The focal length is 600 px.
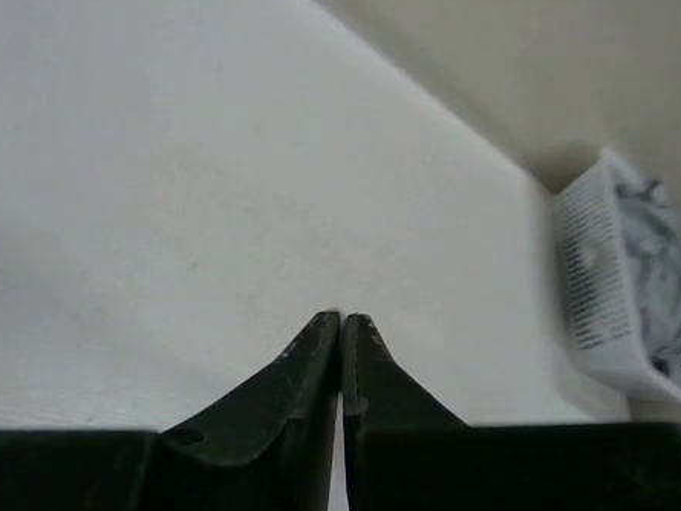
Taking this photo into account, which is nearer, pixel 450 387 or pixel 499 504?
pixel 499 504

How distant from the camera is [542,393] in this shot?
702 mm

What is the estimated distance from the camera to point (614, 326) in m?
0.727

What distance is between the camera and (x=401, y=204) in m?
0.635

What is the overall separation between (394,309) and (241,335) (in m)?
0.179

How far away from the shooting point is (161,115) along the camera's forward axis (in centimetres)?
46.1

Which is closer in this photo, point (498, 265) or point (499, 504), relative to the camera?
point (499, 504)

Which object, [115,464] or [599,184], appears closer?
[115,464]

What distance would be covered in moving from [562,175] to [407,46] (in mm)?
339

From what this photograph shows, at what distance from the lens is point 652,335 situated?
790 mm

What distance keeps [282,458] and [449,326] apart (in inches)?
22.60

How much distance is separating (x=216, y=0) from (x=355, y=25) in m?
0.197

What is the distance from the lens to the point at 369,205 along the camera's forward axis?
0.596 m

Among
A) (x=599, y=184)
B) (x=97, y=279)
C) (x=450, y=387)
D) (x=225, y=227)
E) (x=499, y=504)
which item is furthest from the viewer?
(x=599, y=184)

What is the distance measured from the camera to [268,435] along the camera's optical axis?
0.074 m

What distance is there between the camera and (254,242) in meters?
0.481

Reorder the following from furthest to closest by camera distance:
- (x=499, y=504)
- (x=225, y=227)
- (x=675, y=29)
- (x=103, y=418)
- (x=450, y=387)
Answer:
(x=675, y=29) > (x=450, y=387) > (x=225, y=227) > (x=103, y=418) > (x=499, y=504)

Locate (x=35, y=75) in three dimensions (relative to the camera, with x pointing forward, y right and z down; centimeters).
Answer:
(40.2, -20.3, -12.0)

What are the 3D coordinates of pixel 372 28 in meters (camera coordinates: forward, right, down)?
(0.700, 0.038, -0.267)

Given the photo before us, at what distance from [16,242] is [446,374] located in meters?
0.399

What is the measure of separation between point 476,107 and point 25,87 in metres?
0.575

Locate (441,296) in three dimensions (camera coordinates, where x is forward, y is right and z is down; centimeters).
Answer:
(62.9, 10.7, 4.3)

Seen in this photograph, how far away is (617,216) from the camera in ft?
2.535
